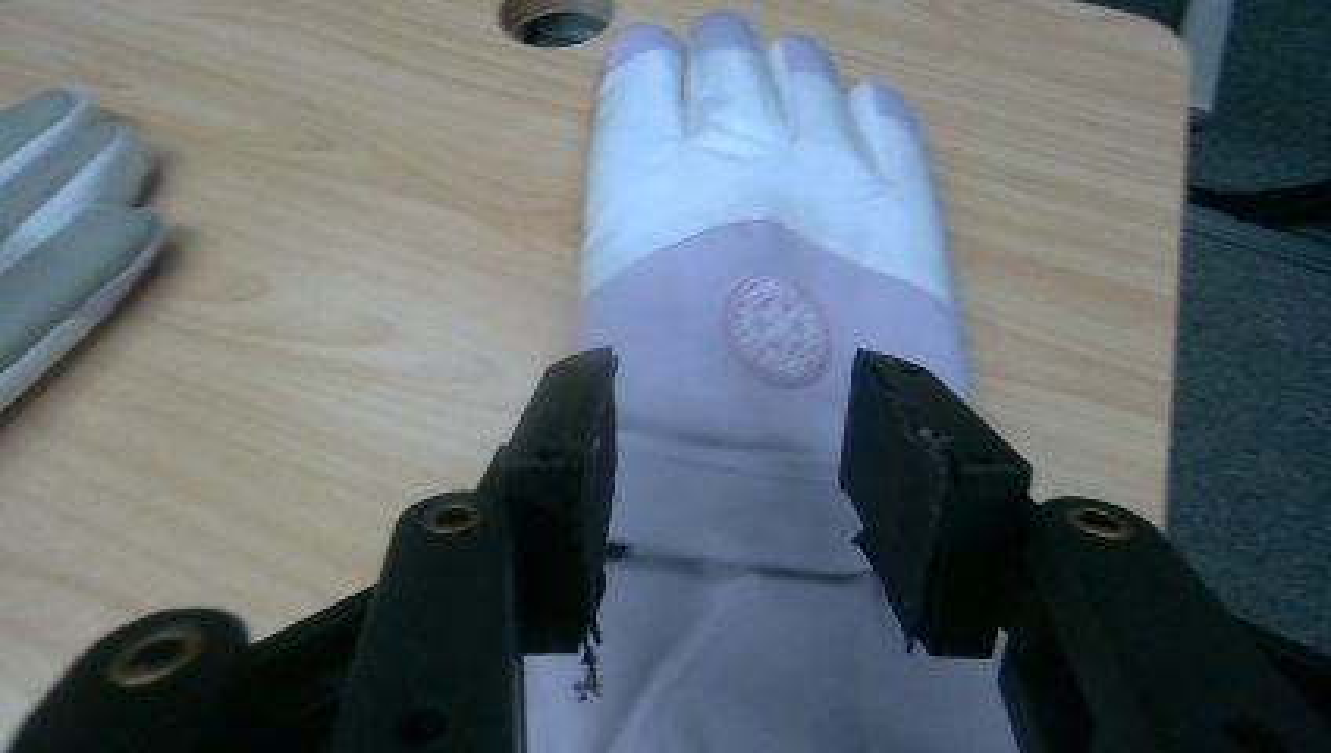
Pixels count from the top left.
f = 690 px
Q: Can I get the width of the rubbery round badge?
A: Around 30 mm
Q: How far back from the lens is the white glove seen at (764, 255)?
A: Around 187 mm
